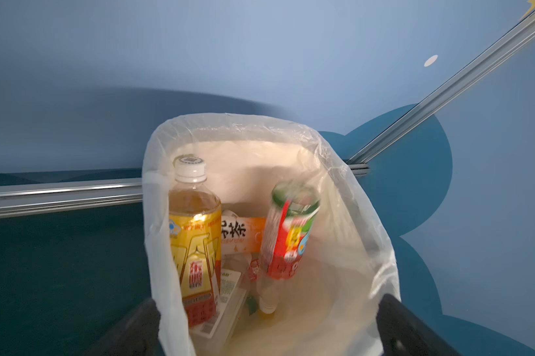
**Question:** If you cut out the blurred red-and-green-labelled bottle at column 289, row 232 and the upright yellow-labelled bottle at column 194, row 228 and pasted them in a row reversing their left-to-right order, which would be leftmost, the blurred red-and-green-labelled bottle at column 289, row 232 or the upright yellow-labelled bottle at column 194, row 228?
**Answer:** the blurred red-and-green-labelled bottle

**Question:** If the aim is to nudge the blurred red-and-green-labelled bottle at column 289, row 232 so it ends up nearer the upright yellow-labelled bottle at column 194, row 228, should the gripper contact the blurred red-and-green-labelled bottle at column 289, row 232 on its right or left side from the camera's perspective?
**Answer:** right

